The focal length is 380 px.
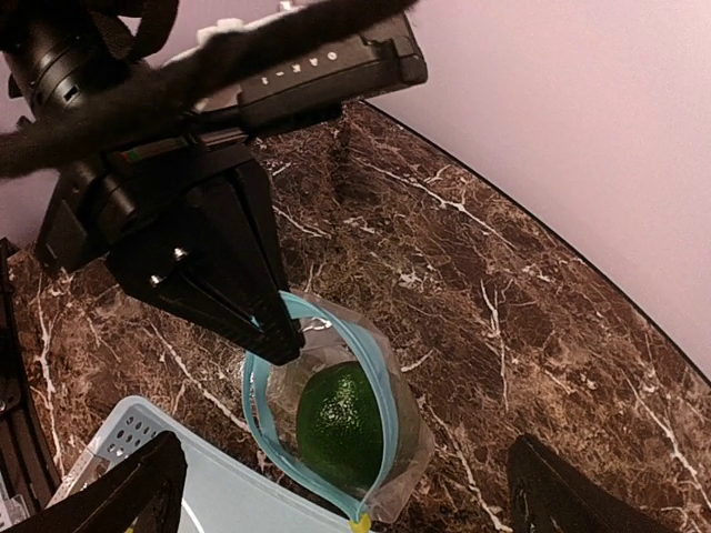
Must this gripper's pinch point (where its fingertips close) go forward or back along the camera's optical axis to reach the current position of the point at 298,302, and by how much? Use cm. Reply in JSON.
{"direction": "forward", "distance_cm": 5.3}

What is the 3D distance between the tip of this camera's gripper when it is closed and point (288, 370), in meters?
0.076

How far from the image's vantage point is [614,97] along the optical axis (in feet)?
1.223

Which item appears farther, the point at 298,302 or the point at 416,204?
the point at 416,204

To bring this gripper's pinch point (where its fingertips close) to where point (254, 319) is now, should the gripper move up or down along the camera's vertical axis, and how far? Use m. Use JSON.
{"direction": "up", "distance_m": 0.032}

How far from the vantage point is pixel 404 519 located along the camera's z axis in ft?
0.957

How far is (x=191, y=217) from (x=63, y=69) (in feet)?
0.276

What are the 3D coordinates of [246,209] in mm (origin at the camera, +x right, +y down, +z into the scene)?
(-37, -22, 138)

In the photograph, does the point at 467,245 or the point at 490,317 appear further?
the point at 467,245

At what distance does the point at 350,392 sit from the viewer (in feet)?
0.488

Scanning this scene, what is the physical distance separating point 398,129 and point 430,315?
1.251 feet

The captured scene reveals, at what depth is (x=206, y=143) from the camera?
12.7cm

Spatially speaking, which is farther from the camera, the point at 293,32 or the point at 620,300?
the point at 620,300

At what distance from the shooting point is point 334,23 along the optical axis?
8.0 cm

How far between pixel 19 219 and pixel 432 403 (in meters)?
0.666

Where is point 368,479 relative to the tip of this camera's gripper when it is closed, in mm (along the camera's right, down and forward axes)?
(10, 39, 52)

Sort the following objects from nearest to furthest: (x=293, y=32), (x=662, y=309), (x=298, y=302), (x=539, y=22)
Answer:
(x=293, y=32)
(x=298, y=302)
(x=539, y=22)
(x=662, y=309)

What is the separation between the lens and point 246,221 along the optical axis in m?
0.133

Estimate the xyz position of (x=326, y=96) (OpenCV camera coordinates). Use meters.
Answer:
(-0.005, -0.045, 0.093)

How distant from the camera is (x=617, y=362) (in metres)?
0.396

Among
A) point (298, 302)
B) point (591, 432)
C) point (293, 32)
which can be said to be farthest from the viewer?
point (591, 432)

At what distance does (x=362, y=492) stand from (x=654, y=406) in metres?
0.450

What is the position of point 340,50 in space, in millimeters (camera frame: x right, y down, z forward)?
(-1, -55, 86)

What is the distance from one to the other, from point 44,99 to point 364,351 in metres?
0.161

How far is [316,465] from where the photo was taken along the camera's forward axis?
0.159m

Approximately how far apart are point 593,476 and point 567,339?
0.174 meters

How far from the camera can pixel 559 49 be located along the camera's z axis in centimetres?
39.9
